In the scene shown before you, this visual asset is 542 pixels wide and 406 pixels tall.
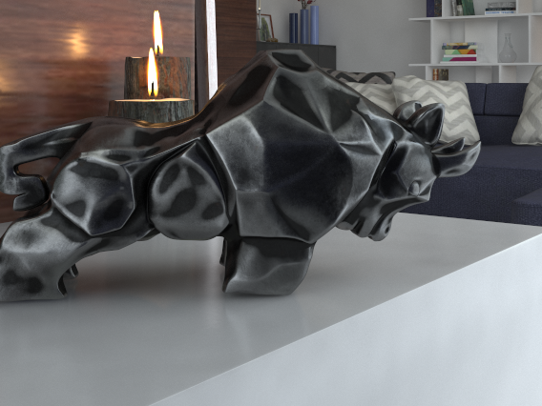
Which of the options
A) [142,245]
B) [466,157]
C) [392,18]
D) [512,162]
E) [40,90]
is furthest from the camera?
[392,18]

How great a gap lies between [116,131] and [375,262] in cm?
21

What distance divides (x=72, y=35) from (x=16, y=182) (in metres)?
0.34

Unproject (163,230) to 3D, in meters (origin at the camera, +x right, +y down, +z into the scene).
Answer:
(-0.06, 0.02, 0.52)

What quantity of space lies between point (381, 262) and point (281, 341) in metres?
0.19

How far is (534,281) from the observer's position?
2.29 feet

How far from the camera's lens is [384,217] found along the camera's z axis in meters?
0.55

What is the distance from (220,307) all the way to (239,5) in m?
5.78

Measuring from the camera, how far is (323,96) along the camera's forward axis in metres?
0.51

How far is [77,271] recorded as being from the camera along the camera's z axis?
22.9 inches

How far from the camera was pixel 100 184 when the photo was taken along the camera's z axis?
1.65ft

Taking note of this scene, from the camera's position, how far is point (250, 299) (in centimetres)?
52

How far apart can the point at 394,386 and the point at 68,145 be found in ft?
0.80

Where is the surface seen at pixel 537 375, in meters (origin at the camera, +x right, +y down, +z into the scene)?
(0.22, 0.14, 0.71)

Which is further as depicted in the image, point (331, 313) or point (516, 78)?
point (516, 78)

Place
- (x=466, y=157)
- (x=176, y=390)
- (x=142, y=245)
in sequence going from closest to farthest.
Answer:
1. (x=176, y=390)
2. (x=466, y=157)
3. (x=142, y=245)

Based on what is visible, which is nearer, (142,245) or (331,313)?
(331,313)

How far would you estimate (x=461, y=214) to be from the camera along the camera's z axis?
334cm

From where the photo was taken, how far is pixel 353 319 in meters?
0.48

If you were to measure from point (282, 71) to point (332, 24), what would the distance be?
271 inches

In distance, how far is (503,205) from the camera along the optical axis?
10.6ft

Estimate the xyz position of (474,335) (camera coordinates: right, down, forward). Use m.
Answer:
(0.14, 0.09, 0.61)

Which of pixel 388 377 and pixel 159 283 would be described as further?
pixel 159 283
